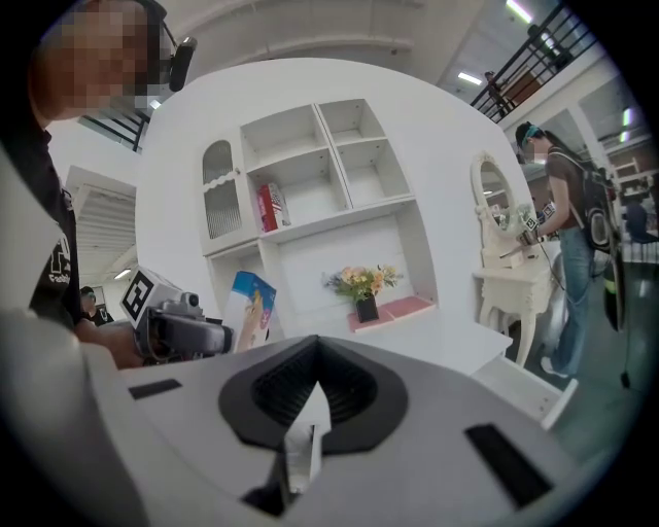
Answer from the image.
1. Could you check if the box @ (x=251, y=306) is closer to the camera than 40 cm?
Yes.
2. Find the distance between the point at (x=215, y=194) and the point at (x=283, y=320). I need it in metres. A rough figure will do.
0.67 m.
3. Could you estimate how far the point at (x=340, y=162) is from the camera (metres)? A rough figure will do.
0.60 m.
